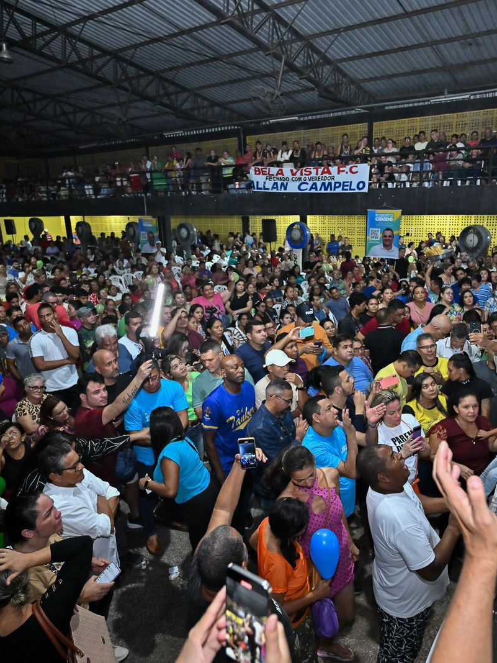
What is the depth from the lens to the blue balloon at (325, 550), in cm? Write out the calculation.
Edge pixels: (324, 528), (324, 579)
Physical size across the line of sight ≈ 27.2 cm
Apparent size = 579 - 528 = 51 px
Focal length ≈ 460 px
Depth = focal length · physical size / apparent size = 460 · 27.2 / 51 = 245.3 cm
